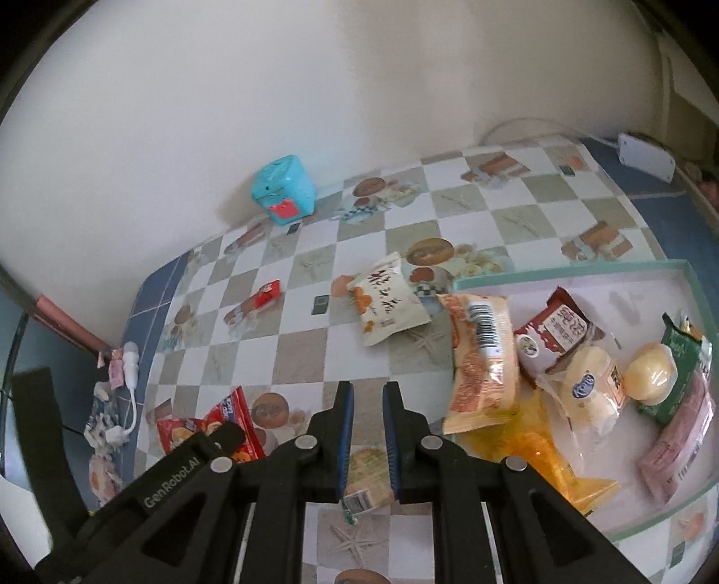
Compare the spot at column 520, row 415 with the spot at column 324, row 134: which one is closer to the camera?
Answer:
The spot at column 520, row 415.
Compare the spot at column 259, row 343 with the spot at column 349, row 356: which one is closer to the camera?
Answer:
The spot at column 349, row 356.
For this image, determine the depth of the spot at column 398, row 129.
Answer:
Around 35.5 centimetres.
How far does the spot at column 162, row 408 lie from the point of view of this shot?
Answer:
Around 34.0 centimetres.
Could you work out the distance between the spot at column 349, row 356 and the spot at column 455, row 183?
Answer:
Around 27.3 centimetres.
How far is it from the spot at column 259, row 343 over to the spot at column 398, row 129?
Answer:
Around 37.3 centimetres.
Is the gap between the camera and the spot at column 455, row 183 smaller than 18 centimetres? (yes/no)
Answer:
No.
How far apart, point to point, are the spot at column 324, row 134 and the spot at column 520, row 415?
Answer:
Around 44.3 centimetres.
